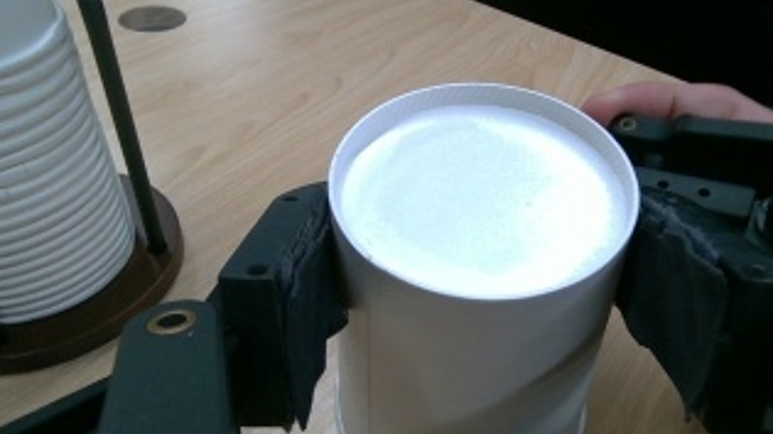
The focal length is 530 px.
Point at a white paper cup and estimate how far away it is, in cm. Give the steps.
Position in the image: (484, 185)
Edge pixels: (348, 299), (611, 288)
Span in the image = √((611 - 348)² + (299 - 288)²) = 263 px
Real span ≈ 4.4 cm
Depth = focal length · real span / span in the image = 530 · 4.4 / 263 = 8.9 cm
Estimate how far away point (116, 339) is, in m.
0.208
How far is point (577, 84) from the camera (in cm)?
42.3
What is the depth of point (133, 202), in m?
0.246
